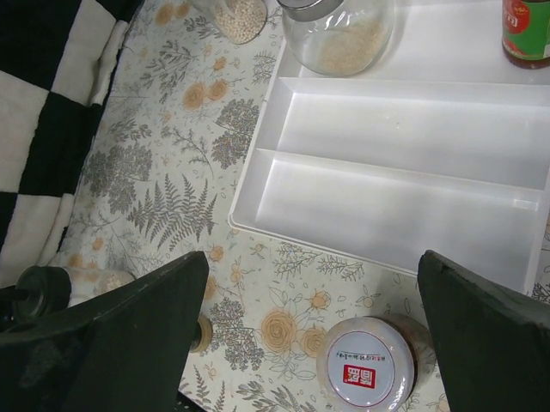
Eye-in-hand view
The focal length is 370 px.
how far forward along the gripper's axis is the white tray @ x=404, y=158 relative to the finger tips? 177 millimeters
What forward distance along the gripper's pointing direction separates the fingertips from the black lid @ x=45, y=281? 105 millimeters
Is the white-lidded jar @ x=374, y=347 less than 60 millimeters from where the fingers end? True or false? false
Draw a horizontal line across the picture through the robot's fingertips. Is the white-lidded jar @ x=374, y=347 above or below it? below
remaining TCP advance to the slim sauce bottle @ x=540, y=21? 181 millimeters
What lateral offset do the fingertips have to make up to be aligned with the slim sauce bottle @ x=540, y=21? 158 millimeters to the right
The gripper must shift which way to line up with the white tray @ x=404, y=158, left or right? right
